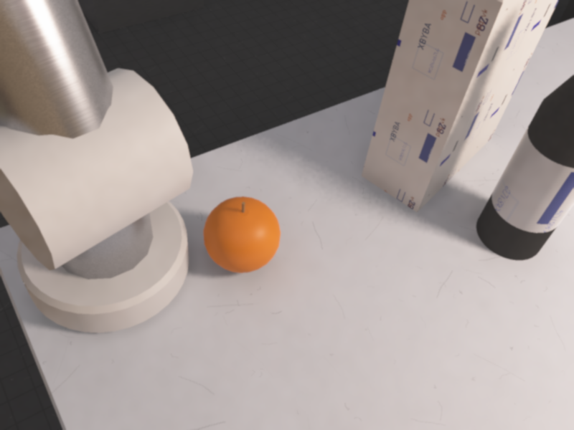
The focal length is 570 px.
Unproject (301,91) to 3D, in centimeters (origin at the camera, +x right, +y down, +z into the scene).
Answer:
(5.2, -43.8, 200.3)

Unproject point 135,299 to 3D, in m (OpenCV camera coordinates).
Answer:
(-0.108, 0.061, 0.403)

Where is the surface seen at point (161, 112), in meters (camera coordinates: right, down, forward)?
(-0.079, -0.065, 0.355)

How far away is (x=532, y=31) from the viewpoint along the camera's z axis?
471 millimetres

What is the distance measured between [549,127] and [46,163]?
0.336 metres

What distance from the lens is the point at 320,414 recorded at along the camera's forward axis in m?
0.396

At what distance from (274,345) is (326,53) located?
74.35 inches

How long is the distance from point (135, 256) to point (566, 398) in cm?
33.5

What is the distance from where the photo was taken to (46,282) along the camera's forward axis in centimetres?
40.4

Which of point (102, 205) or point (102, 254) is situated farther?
point (102, 254)

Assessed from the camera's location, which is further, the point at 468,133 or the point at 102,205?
the point at 468,133

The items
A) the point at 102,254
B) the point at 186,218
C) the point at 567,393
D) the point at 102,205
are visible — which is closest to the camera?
the point at 102,205

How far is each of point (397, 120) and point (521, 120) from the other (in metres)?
0.226

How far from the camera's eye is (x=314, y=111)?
1.938 m

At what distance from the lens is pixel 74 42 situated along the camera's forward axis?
31.8 cm

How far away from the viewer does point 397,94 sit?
1.521 feet

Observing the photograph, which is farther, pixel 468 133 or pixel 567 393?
pixel 468 133

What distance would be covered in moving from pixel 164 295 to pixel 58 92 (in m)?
0.172

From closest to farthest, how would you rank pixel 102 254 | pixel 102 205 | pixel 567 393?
pixel 102 205
pixel 102 254
pixel 567 393

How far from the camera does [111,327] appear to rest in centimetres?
41.3

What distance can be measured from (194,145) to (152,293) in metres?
1.409

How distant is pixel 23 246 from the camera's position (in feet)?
1.383

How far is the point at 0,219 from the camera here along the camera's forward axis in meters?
1.529
